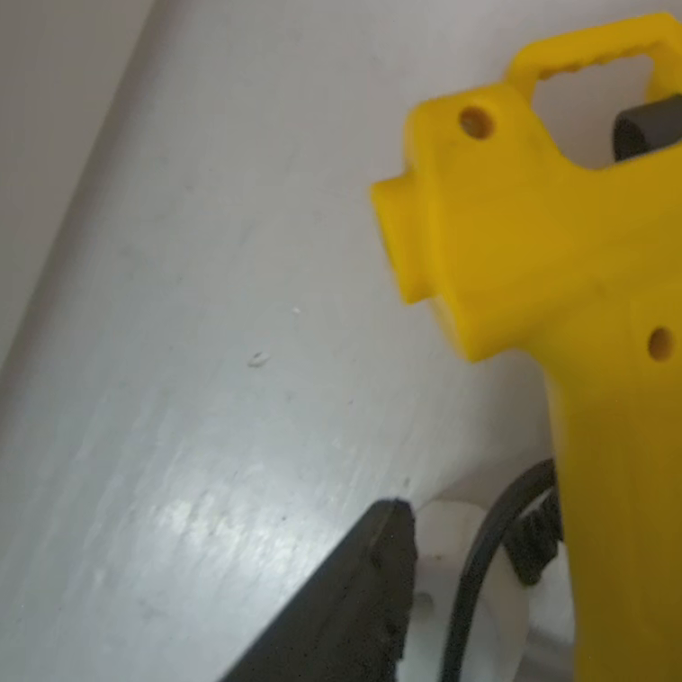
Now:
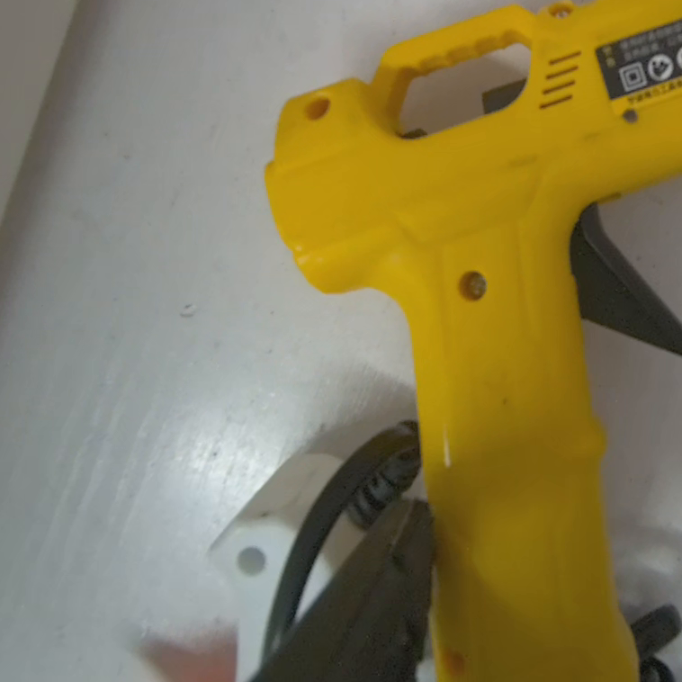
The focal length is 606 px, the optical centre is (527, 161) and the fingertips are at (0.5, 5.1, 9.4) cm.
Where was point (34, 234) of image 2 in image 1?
[71, 277]
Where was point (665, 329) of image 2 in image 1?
out of view
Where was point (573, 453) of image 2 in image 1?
out of view
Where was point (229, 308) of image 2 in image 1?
[305, 355]
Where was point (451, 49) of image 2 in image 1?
[594, 59]
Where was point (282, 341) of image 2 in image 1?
[365, 390]
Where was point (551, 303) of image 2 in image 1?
out of view
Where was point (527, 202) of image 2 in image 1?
out of view
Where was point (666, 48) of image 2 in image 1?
out of view
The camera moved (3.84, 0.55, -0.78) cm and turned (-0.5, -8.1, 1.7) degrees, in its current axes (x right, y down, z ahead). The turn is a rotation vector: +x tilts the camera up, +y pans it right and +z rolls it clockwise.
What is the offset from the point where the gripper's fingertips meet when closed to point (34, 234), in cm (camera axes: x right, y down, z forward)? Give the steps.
In image 1: (71, 277)
Lens distortion: small
Corrected for the turn = (71, 277) rotated by (0.5, 8.1, -1.7) degrees = (197, 273)
Parallax in x = 197 - 34 = 163 px
Pixels from centre = 197 - 527 = -330 px
Depth = (focal length * move right - pixels from centre * move ahead) / parallax = (606 * 3.84 - (-330) * (-0.78)) / 163 = (2327.04 - 257.4) / 163 = 2069.64 / 163 = 12.7 cm
Right of the camera = (x - centre x) * depth / focal length = (34 - 527) * 12.7 / 606 = -10.3 cm
Down from the camera = (y - centre y) * depth / focal length = (234 - 161) * 12.7 / 606 = 1.5 cm
Offset = (right, down, depth) - fingertips = (-10.3, 1.5, 12.7) - (0.5, 5.1, 9.4) = (-10.8, -3.6, 3.3) cm
Between the fingers? no
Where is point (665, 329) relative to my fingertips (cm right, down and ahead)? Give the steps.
In image 1: out of view, so can't triangulate
Estimated depth ≈ 11.9 cm
Right of the camera ≈ 2.7 cm
Down from the camera ≈ 3.1 cm
Offset = (right, down, depth) - fingertips = (2.7, 3.1, 11.9) - (0.5, 5.1, 9.4) = (2.2, -2.0, 2.5) cm
Between the fingers? no
